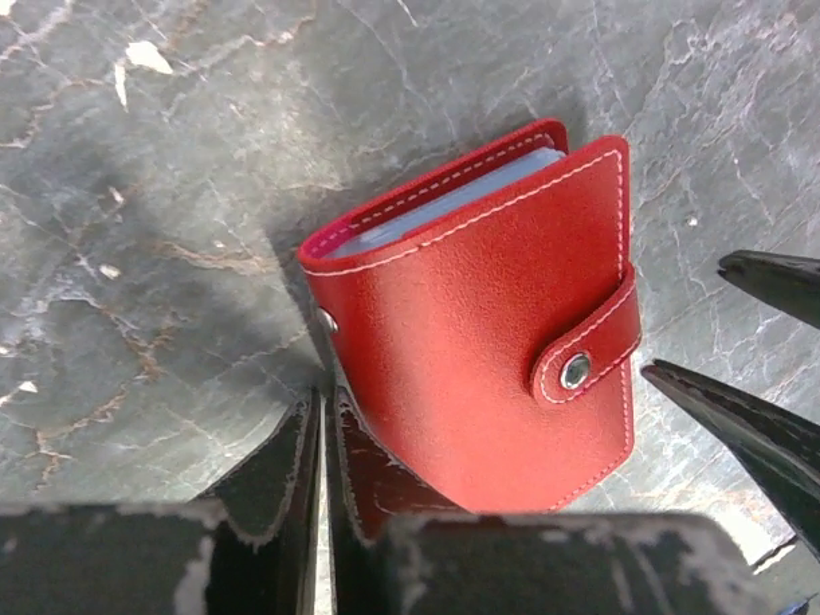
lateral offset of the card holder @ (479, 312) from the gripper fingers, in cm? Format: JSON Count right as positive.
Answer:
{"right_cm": 3.6}
